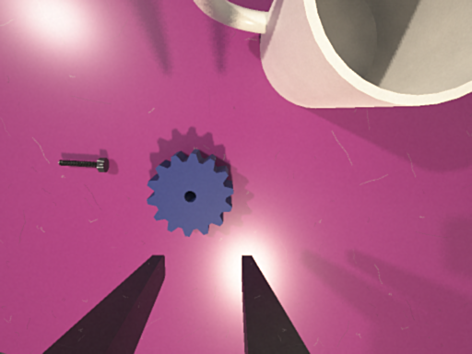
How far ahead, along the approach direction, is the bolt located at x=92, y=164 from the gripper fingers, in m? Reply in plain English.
The axial distance from the jaws to the bolt located at x=92, y=164 is 0.088 m.
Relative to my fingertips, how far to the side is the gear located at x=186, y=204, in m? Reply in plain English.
With respect to the gripper tips, the lateral displacement of the gear located at x=186, y=204 is 0.018 m left.
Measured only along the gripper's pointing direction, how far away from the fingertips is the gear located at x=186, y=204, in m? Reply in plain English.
To be level with the gear located at x=186, y=204, the gripper must still advance 0.077 m.
